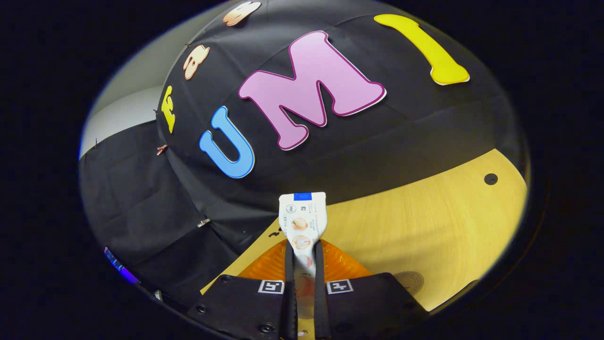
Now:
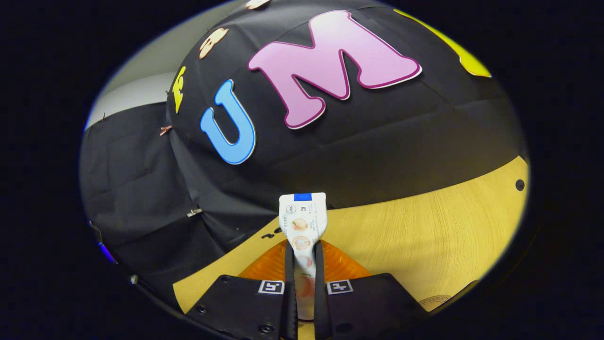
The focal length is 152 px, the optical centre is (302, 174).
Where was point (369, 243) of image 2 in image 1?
[353, 230]
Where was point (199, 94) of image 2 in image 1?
[192, 115]
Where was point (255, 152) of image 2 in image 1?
[255, 167]
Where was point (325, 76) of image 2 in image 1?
[306, 107]
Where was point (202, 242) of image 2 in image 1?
[214, 249]
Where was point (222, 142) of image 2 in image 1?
[223, 161]
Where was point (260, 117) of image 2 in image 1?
[256, 139]
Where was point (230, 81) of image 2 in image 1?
[224, 107]
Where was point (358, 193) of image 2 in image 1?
[343, 193]
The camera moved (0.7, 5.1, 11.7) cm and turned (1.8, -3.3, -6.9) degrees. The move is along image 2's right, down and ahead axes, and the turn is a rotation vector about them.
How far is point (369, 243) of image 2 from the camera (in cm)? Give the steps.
Match in image 1: (353, 230)
Lens distortion: too large to triangulate
Depth by eye ≈ 27.6 cm
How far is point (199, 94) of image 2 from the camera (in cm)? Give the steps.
Match in image 1: (192, 115)
Lens distortion: too large to triangulate
Depth by eye ≈ 48.6 cm
